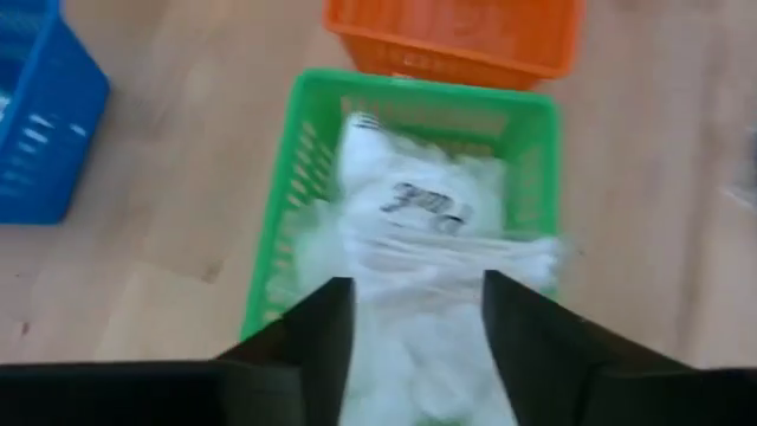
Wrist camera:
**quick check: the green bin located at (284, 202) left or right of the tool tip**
The green bin located at (284, 202)? left.

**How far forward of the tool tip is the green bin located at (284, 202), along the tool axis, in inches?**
Close to 2.2 inches.

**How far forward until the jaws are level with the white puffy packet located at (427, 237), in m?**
That'd be 0.037 metres.

